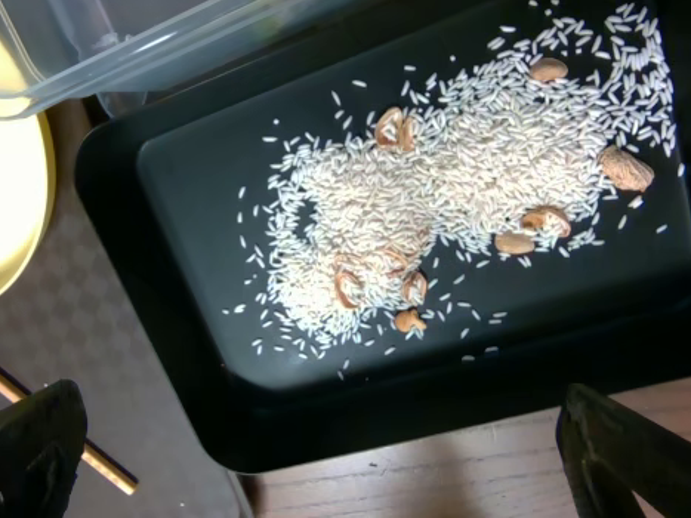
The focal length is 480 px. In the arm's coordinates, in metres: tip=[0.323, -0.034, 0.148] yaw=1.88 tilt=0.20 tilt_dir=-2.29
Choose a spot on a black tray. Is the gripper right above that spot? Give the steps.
Black tray: pixel (663, 305)
Spot straight below the gripper: (349, 241)
Offset right in the image ~ 0.158 m
Offset up in the image ~ -0.028 m
Image right, in the arm's axes = (cos(yaw), sin(yaw)) = (cos(1.88), sin(1.88)) = (-0.304, 0.953)
Image up, in the arm's axes = (-sin(yaw), cos(yaw)) = (-0.953, -0.304)
Move = offset right * image right + offset up * image up = 0.158 * (-0.304, 0.953) + (-0.028) * (-0.953, -0.304) = (-0.021, 0.159) m
New position = tip + move = (0.323, -0.034) + (-0.021, 0.159) = (0.302, 0.125) m
Distance to move = sqrt((-0.021)**2 + 0.159**2) = 0.160 m
Lined up (within 0.02 m)? 0.160 >= 0.02, so no
